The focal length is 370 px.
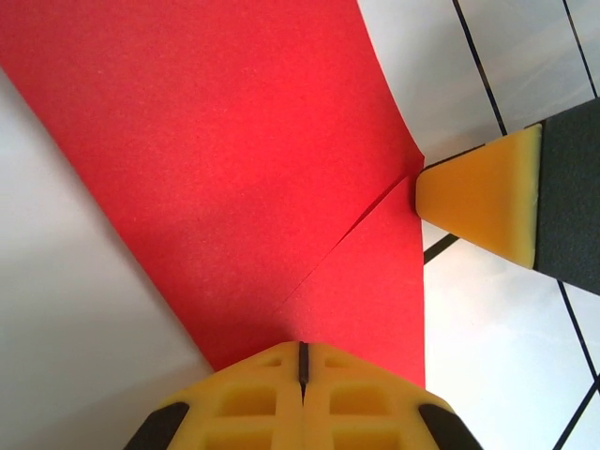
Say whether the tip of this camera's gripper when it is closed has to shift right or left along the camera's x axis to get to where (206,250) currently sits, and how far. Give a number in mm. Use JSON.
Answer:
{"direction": "left", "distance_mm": 23}

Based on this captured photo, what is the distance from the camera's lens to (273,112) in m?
0.103

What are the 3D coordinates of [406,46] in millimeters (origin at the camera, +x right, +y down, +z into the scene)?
(40, -66, 135)

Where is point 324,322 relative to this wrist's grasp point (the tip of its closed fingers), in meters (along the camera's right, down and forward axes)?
(0.006, -0.008, 0.009)

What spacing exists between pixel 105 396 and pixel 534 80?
0.697ft

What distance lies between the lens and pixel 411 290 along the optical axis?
12.0cm

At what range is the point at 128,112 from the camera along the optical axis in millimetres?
84

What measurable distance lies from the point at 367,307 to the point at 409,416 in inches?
2.01

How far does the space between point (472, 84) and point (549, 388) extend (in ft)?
0.427

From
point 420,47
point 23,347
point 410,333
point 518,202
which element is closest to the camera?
point 23,347

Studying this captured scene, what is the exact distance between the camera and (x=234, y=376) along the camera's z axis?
0.074 m

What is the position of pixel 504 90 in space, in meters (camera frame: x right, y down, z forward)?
(0.092, -0.061, 0.163)

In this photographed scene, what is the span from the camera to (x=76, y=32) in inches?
3.18

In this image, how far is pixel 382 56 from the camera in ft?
0.419

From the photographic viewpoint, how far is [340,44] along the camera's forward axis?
117 millimetres

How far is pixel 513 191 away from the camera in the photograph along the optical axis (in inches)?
3.63

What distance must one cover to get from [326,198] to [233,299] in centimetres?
3.9

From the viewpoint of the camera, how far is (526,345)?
0.487ft

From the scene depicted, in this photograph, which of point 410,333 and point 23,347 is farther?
point 410,333

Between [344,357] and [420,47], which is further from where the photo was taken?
[420,47]

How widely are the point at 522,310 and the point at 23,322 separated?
16.6 cm

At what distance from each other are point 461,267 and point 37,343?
12.7 centimetres

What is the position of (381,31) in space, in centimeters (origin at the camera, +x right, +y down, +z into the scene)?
(2.9, -6.8, 12.9)

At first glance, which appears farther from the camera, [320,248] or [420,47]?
[420,47]

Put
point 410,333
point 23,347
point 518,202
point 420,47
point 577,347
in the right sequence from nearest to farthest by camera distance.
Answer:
1. point 23,347
2. point 518,202
3. point 410,333
4. point 420,47
5. point 577,347

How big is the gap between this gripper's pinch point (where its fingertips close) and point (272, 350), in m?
0.013

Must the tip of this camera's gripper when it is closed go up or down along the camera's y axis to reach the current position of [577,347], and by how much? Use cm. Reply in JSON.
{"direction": "down", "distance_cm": 2.1}
